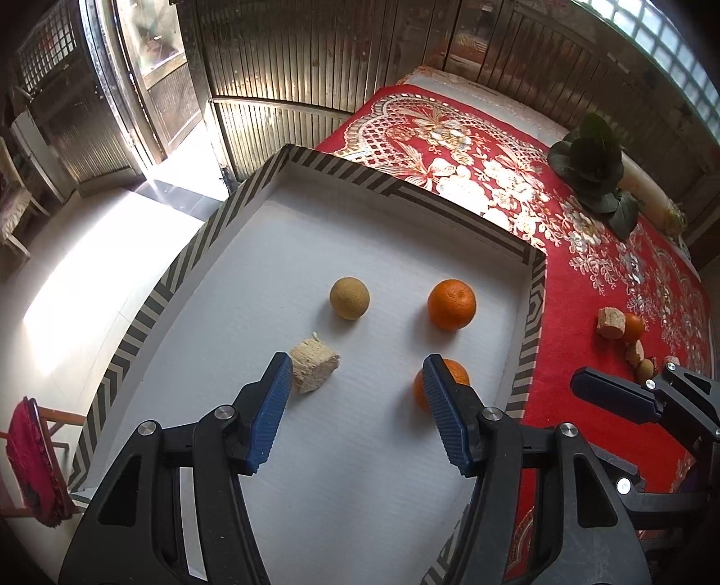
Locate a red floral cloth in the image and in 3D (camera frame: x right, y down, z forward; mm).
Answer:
[450, 149], at (105, -162, 267)

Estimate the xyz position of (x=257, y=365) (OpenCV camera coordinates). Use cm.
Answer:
(-6.1, 4.4, 16.0)

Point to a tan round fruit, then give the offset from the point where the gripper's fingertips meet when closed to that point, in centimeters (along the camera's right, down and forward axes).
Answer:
(350, 298), offset (-0.3, -3.2, 3.1)

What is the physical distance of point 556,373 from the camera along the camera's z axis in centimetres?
17.0

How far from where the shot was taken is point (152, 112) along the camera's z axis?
3.512 ft

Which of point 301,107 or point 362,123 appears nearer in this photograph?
point 362,123

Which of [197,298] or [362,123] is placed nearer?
[197,298]

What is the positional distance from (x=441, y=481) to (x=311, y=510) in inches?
3.15

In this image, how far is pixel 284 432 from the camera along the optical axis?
14.4cm

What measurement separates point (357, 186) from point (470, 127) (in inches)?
8.76

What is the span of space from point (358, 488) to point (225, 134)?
1.165 meters

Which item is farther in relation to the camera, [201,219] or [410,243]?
[201,219]

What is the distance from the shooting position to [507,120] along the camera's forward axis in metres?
0.327

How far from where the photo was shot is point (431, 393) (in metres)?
0.102

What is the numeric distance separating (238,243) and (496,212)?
8.95 inches

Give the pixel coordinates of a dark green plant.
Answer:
(590, 162)

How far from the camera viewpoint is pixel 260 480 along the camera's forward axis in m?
0.129

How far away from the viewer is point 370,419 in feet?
0.496

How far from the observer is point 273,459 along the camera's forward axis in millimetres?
136

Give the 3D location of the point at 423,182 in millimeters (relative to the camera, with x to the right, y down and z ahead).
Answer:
(62, -104, 237)
